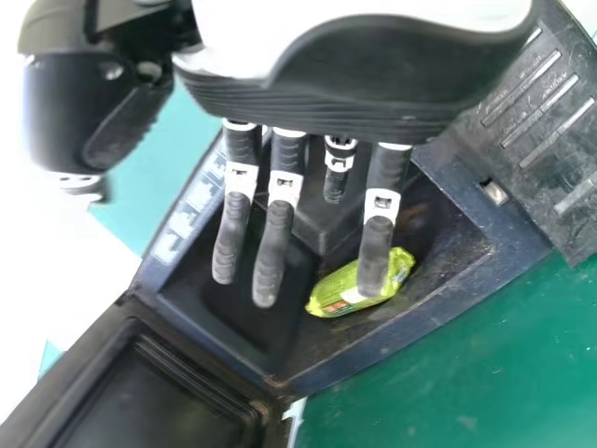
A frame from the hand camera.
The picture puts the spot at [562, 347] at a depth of 17.2 cm.
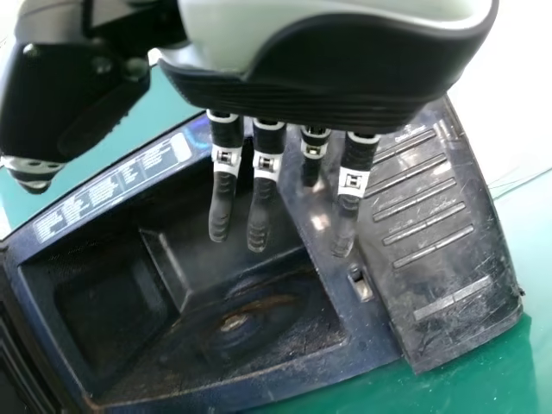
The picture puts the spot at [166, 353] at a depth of 35.7 cm.
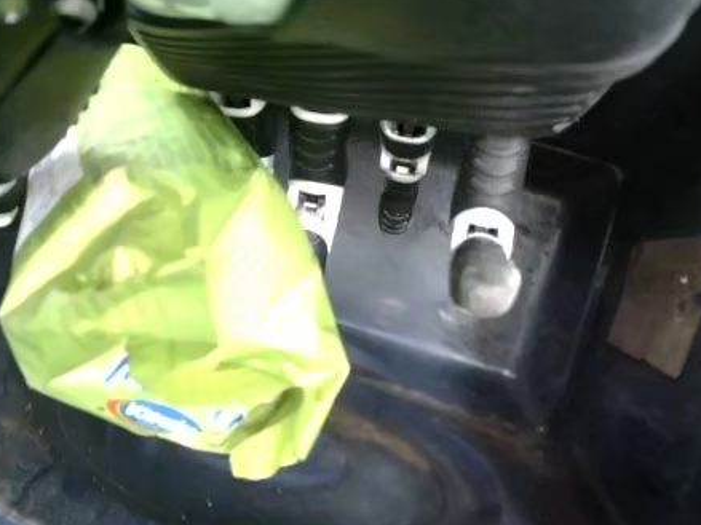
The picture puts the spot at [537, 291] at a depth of 37.9 cm.
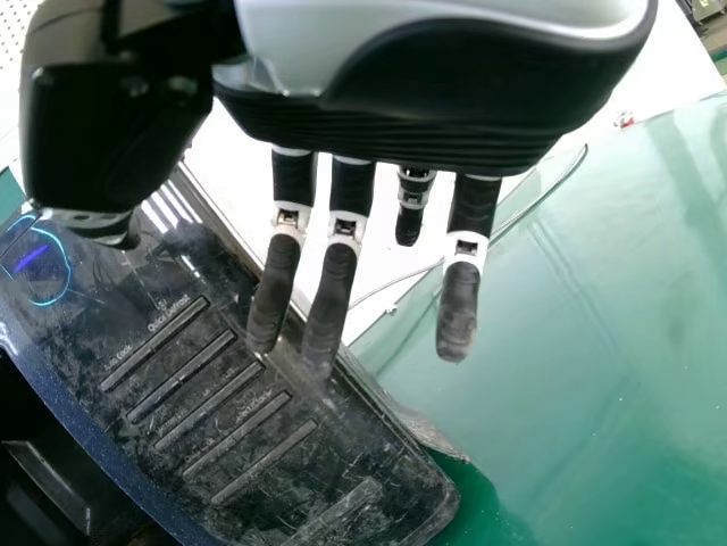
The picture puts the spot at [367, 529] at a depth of 17.1 cm.
